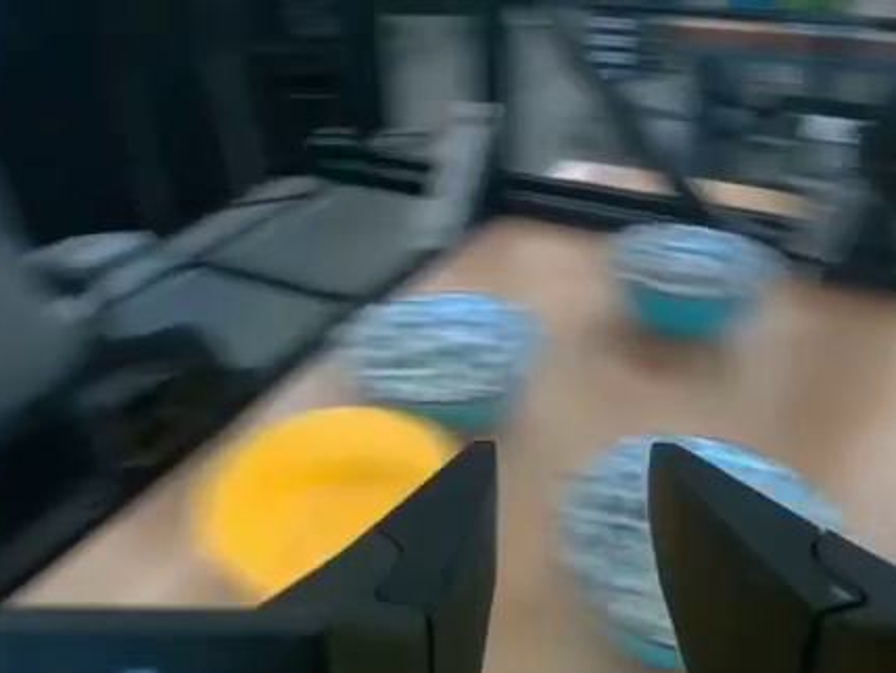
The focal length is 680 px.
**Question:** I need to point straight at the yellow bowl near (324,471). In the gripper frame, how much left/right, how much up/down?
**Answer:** It's 11.6 cm to the left and 13.1 cm down.

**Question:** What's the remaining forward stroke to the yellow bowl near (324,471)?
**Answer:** 25.5 cm ahead.

